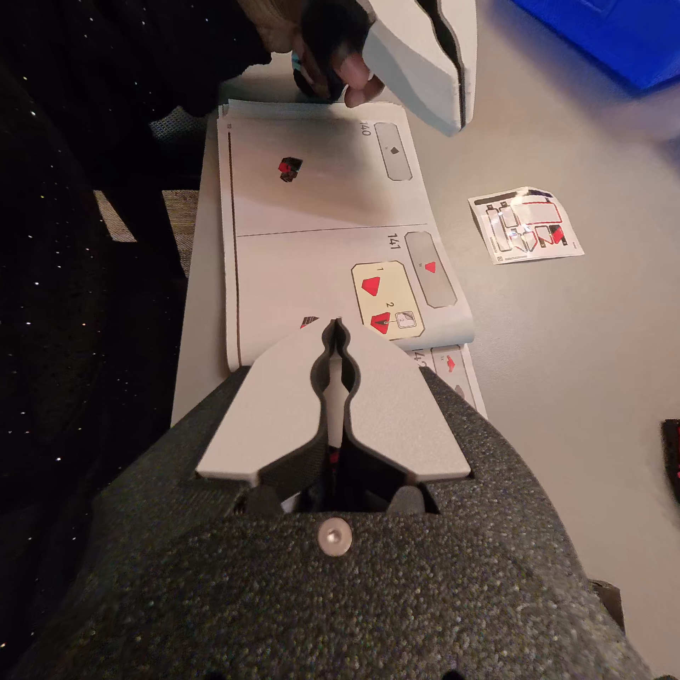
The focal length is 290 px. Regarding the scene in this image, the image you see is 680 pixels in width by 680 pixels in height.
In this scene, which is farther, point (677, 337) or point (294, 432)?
point (677, 337)

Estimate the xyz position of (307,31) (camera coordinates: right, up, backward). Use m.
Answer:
(-0.016, 0.152, -0.140)

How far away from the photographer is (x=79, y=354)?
0.479 feet

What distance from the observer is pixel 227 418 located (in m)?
0.077

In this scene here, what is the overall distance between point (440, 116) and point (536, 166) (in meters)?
0.127

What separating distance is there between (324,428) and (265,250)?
118 millimetres

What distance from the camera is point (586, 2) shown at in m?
0.230

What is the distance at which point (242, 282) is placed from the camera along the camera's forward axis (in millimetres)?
153

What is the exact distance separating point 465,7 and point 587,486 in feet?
0.752

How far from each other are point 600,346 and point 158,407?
25.6cm

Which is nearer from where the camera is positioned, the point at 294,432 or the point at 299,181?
the point at 294,432

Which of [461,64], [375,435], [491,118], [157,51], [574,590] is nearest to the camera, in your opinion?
[574,590]

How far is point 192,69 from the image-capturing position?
18.2 cm

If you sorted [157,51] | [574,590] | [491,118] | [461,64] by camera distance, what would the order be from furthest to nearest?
[491,118] → [157,51] → [461,64] → [574,590]

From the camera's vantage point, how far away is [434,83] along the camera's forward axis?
125mm

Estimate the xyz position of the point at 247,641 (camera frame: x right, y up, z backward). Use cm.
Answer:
(-1.3, -4.1, -3.9)

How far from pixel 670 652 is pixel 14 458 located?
290 millimetres

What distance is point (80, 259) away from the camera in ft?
0.528

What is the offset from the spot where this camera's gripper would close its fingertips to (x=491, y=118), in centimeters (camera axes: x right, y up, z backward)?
(12.1, 16.5, -8.0)

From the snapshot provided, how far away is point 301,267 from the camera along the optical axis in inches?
6.20

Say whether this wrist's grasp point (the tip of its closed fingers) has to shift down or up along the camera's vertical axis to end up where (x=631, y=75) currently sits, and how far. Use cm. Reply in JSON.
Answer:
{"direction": "up", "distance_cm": 21.0}

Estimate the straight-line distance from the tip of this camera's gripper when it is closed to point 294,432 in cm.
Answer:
7.9

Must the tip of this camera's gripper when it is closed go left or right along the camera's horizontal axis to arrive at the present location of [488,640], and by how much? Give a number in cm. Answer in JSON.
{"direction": "right", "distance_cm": 2.2}

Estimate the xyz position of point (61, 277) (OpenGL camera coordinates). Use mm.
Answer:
(-146, 33, -149)

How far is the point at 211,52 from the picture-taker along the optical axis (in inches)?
6.97

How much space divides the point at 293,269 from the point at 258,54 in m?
0.152
